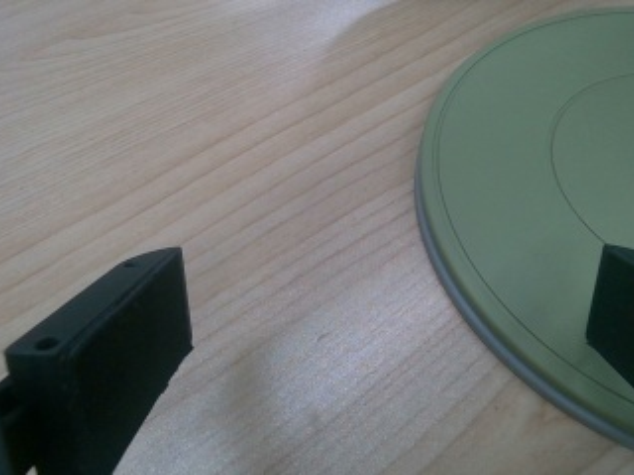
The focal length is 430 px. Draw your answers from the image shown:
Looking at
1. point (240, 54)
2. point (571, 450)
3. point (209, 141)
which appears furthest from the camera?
point (240, 54)

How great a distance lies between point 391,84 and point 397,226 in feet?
0.214

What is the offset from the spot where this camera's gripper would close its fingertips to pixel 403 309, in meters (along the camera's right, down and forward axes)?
(0.008, 0.013, 0.008)

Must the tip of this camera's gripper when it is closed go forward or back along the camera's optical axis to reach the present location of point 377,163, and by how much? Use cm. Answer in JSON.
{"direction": "forward", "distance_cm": 3.5}

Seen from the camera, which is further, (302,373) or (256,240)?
(256,240)

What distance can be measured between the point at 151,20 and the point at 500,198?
178mm

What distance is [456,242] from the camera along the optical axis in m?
0.118

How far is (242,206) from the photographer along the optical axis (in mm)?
145

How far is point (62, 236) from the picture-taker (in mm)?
147

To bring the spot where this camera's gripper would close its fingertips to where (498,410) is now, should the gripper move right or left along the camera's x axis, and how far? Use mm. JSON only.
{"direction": "right", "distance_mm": 29}

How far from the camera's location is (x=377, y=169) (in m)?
0.146

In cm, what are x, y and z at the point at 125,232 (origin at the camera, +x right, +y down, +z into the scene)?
(-6.2, -0.2, 14.5)

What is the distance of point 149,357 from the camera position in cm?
7.7

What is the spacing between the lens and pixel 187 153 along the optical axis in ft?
0.523

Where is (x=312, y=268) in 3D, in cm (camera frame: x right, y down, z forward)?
(-0.1, 0.9, 13.0)

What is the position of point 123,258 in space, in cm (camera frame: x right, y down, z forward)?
(-6.1, 0.7, 14.0)

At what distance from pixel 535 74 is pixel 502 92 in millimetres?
15

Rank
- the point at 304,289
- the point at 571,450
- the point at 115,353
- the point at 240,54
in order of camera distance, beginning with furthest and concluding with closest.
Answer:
1. the point at 240,54
2. the point at 304,289
3. the point at 571,450
4. the point at 115,353

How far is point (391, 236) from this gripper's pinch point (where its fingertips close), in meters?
0.022

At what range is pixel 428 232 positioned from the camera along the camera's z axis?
0.414 feet

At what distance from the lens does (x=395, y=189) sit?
0.464 feet

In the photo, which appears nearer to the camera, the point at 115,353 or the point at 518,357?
the point at 115,353

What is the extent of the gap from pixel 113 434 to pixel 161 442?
0.049m

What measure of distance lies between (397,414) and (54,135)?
0.161 meters

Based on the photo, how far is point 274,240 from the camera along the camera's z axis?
0.137 metres

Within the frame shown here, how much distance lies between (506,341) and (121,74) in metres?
0.180
